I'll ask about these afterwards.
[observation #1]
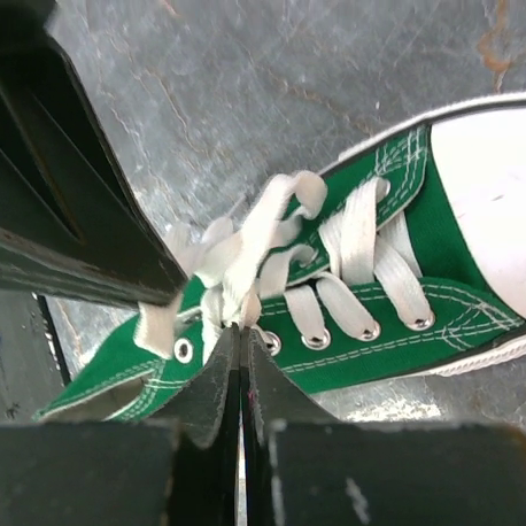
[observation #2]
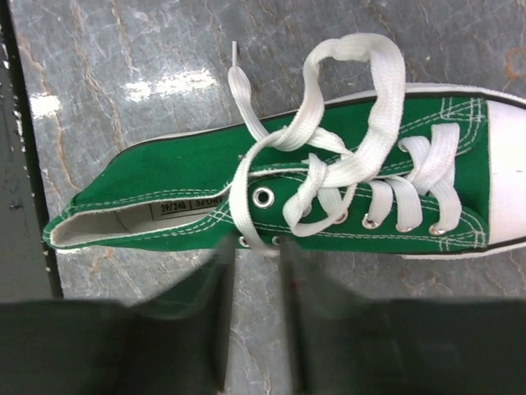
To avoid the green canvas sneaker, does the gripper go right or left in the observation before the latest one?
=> left
